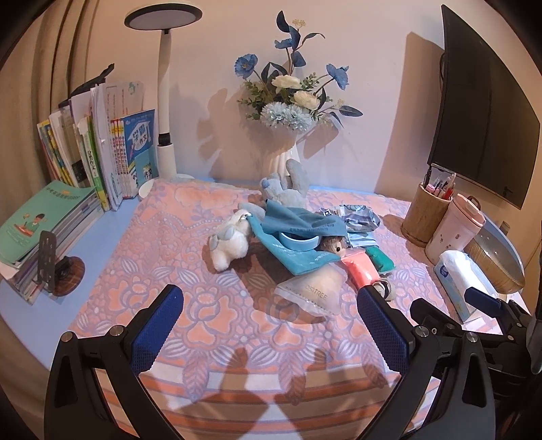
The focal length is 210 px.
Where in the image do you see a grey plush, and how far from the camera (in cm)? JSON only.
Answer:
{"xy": [288, 189], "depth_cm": 36.7}

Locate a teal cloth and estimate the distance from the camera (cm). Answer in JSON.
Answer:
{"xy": [298, 233], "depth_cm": 29.3}

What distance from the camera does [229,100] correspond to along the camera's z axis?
17.71 inches

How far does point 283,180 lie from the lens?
38.6cm

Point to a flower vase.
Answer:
(281, 162)

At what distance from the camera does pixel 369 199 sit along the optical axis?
509 millimetres

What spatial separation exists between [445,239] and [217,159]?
0.581m

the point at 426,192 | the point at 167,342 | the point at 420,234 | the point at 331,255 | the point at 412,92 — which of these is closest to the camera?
the point at 167,342

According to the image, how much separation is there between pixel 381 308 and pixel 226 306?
0.199m

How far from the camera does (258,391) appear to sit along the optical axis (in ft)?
0.512

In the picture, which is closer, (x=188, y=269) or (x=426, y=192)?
(x=188, y=269)

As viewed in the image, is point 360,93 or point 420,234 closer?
point 420,234

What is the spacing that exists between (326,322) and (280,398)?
10.9 cm

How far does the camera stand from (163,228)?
0.335 meters

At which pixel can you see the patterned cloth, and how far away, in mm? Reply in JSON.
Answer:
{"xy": [162, 257], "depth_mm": 284}

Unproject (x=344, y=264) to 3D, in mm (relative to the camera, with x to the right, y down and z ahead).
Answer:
(118, 61, 308)

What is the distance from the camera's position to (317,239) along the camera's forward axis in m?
0.291

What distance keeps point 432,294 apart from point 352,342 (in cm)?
18.8

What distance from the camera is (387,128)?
0.474 metres

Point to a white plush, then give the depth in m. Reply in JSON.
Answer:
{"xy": [228, 242], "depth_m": 0.269}

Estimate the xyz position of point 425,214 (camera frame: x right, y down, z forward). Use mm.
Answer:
(321, -22, 339)

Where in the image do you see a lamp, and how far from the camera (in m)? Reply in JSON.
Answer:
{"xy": [165, 101], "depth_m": 0.386}

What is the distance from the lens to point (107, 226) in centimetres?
35.0
